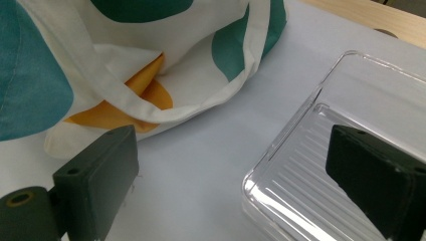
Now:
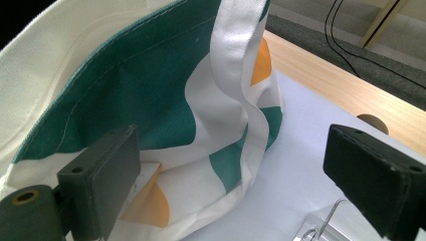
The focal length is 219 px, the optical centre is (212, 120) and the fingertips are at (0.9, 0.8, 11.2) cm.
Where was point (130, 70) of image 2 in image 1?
out of view
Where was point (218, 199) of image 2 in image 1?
[221, 88]
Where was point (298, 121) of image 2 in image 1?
[303, 31]
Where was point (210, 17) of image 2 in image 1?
out of view
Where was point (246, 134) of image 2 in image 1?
[248, 14]
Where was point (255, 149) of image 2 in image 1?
[258, 33]
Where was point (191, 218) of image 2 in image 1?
[194, 106]
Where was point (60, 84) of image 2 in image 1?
out of view
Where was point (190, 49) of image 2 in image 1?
out of view
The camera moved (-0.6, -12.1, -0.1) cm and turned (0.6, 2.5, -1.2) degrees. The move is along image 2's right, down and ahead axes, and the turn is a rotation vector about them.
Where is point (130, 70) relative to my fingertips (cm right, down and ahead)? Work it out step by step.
In image 1: out of view, so can't triangulate
Depth by eye ≈ 13.0 cm
Right of the camera = (x - centre x) · depth / focal length = (130 - 212) · 13.0 / 219 = -4.9 cm
Down from the camera = (y - centre y) · depth / focal length = (70 - 120) · 13.0 / 219 = -3.0 cm
From the fingertips = (right, down, depth) - fingertips = (-4.9, -3.0, 13.0) - (0.9, 0.8, 11.2) = (-5.8, -3.8, 1.8) cm
Between the fingers? no
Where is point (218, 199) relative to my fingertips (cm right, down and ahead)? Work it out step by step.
In image 1: (221, 88)
Lens distortion: small
Corrected for the turn = (221, 88) rotated by (-0.6, -2.5, 1.2) degrees = (212, 90)
Shift in y = 90 - 199 = -109 px
Pixels from centre = 90 - 120 = -30 px
Depth = (focal length · move down - pixels from centre · move ahead) / shift = (219 · (-12.1) - (-30) · (-0.1)) / (-109) = (-2649.9 - 3) / (-109) = -2652.9 / (-109) = 24.3 cm
Right of the camera = (x - centre x) · depth / focal length = (218 - 212) · 24.3 / 219 = 0.7 cm
Down from the camera = (y - centre y) · depth / focal length = (199 - 120) · 24.3 / 219 = 8.8 cm
From the fingertips = (right, down, depth) - fingertips = (0.7, 8.8, 24.3) - (0.9, 0.8, 11.2) = (-0.2, 8.0, 13.1) cm
Between the fingers? no
